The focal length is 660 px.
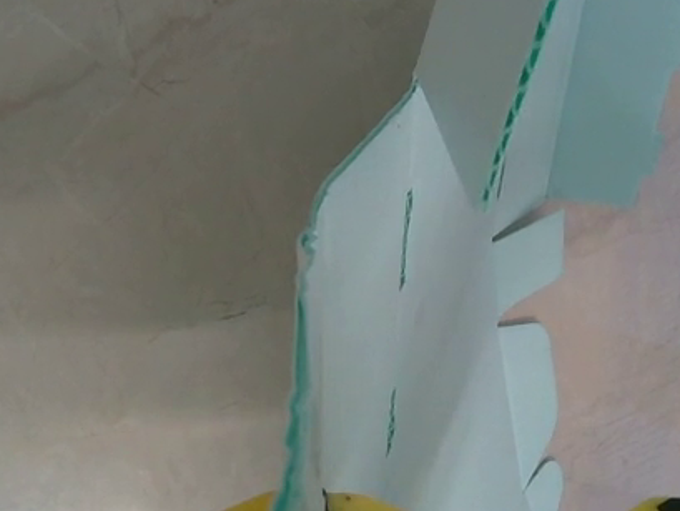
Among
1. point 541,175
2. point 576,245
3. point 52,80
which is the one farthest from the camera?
point 576,245

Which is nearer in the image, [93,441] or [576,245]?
[93,441]

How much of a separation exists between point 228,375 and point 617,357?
0.290 meters

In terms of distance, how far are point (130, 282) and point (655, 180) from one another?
1.130 feet

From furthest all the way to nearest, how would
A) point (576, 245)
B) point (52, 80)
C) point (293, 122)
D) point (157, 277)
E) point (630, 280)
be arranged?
point (630, 280) → point (576, 245) → point (293, 122) → point (157, 277) → point (52, 80)

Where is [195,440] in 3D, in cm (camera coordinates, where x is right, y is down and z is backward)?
(-4.2, 5.3, -18.4)

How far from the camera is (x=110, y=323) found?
161 mm

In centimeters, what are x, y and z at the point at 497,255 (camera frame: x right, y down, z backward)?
(6.5, 0.0, -27.4)

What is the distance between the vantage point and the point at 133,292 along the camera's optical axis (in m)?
0.165

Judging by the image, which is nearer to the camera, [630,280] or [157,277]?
[157,277]

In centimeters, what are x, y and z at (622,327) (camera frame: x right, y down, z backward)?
(16.9, 4.3, -39.6)

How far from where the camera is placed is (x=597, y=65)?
0.965 feet

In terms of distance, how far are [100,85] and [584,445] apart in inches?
13.35

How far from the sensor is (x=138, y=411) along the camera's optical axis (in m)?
0.170

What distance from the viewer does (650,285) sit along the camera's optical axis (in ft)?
1.379

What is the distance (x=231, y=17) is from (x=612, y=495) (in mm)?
393

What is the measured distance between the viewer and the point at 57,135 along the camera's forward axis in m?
0.147

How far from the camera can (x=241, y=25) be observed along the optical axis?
17.9 centimetres

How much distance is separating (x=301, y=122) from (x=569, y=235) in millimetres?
186

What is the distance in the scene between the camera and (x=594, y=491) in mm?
403

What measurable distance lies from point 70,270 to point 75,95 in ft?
0.133

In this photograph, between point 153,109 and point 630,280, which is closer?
point 153,109

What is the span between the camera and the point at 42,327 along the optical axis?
0.488 ft
